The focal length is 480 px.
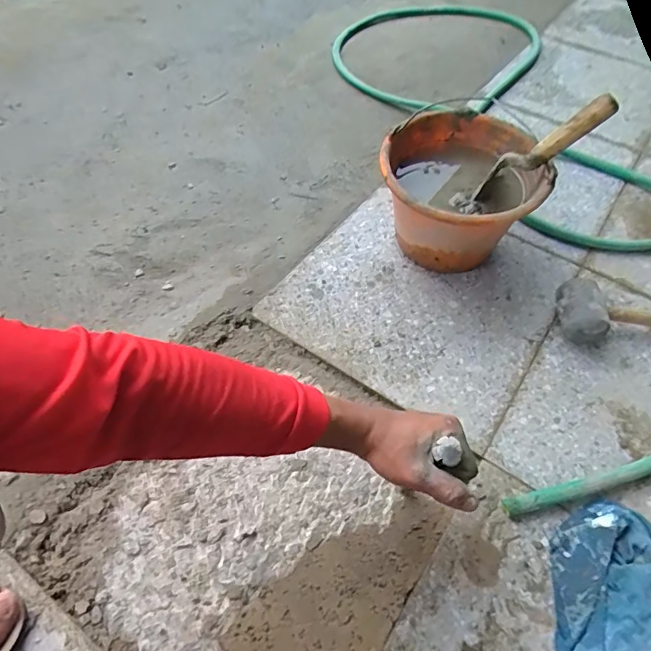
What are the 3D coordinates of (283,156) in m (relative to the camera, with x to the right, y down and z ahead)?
(-0.084, -0.337, 0.950)

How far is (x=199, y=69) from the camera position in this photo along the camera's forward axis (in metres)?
1.179

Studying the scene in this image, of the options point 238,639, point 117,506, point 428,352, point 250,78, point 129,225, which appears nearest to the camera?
point 238,639

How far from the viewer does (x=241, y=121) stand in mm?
1035

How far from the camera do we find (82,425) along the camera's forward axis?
0.921 feet

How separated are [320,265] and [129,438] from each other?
0.489 m

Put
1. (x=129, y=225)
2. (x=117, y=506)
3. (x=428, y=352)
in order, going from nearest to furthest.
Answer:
(x=117, y=506) → (x=428, y=352) → (x=129, y=225)

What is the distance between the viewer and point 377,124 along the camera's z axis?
3.265 ft

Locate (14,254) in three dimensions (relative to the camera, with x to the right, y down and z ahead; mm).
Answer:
(-527, -120, 806)

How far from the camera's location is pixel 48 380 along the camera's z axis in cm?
26.3

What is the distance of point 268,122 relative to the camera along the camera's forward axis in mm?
1045

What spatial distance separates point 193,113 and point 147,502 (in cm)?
85.0

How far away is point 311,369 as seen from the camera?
2.204 feet

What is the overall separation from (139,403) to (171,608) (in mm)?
298

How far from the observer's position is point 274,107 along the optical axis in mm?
1077

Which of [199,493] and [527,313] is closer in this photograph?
[199,493]

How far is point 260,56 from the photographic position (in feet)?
4.066

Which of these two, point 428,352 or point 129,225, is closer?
point 428,352

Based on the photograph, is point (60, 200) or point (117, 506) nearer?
point (117, 506)

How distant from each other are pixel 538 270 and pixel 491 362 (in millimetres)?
211

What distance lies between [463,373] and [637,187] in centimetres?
57.2

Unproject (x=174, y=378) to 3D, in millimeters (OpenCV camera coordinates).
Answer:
(-107, 37, 337)

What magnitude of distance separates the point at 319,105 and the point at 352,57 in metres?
0.222
